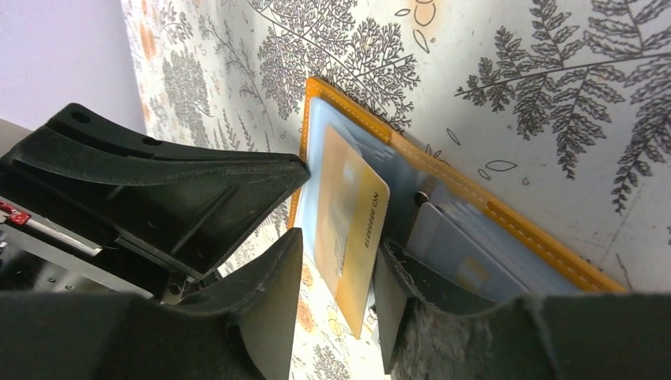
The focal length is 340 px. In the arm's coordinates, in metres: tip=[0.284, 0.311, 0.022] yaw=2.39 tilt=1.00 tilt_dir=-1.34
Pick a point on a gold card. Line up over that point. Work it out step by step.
Gold card: at (353, 202)
Going straight down, the gripper lands at: (346, 232)
Gap right in the image ≈ 0.003 m
Gap up in the image ≈ 0.015 m
Image right, in the arm's axes = (cos(yaw), sin(yaw)) = (cos(2.39), sin(2.39)) = (-0.731, 0.683)
Image up, in the arm's axes = (-sin(yaw), cos(yaw)) = (-0.683, -0.731)
Move = gap right · image right + gap up · image up = 0.003 · (-0.731, 0.683) + 0.015 · (-0.683, -0.731) = (-0.012, -0.009) m
New position = tip + move = (0.284, 0.311) + (-0.012, -0.009) = (0.272, 0.302) m
Length of the move = √((-0.012)² + (-0.009)²) = 0.015 m
Lined up before moving (within 0.02 m)? 0.015 < 0.02, so yes
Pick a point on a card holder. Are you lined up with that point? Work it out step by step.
Card holder: at (408, 169)
Going straight down, the gripper lands at: (346, 232)
Gap right in the image ≈ 0.024 m
Gap up in the image ≈ 0.034 m
Image right, in the arm's axes = (cos(yaw), sin(yaw)) = (cos(2.39), sin(2.39)) = (-0.731, 0.683)
Image up, in the arm's axes = (-sin(yaw), cos(yaw)) = (-0.683, -0.731)
Move = gap right · image right + gap up · image up = 0.024 · (-0.731, 0.683) + 0.034 · (-0.683, -0.731) = (-0.041, -0.008) m
New position = tip + move = (0.284, 0.311) + (-0.041, -0.008) = (0.243, 0.303) m
Length of the move = √((-0.041)² + (-0.008)²) = 0.042 m
Lined up (within 0.02 m)? 0.042 ≥ 0.02, so no
